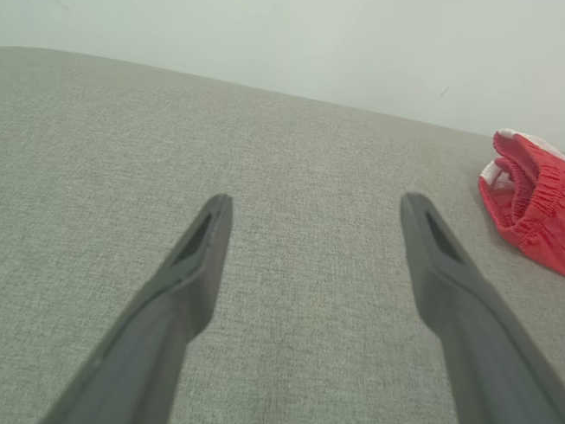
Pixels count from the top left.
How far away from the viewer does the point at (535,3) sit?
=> 55.7 cm
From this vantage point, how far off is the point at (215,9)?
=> 58.7 cm
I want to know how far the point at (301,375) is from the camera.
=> 20.6 cm
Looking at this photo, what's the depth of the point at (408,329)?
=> 23.2 cm
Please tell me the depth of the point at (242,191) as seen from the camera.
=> 29.7 cm
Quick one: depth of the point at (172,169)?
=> 30.3 cm
